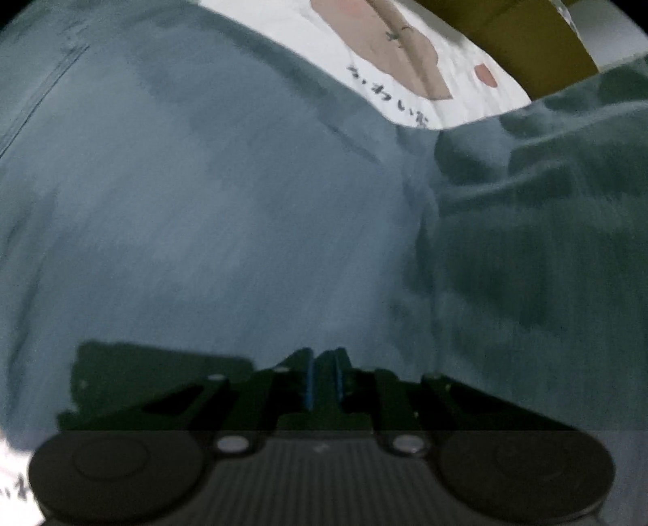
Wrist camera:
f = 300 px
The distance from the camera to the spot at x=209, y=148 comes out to 5.8 inches.
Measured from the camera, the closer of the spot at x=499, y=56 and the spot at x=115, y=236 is the spot at x=115, y=236.
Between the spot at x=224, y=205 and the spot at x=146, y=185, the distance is 1.8 inches.
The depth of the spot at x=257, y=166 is 6.3 inches.
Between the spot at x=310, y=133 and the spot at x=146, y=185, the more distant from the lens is the spot at x=310, y=133.
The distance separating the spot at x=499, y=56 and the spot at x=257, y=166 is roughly 23.3 inches.
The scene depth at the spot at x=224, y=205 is 6.0 inches.
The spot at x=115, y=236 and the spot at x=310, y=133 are 5.2 inches apart.
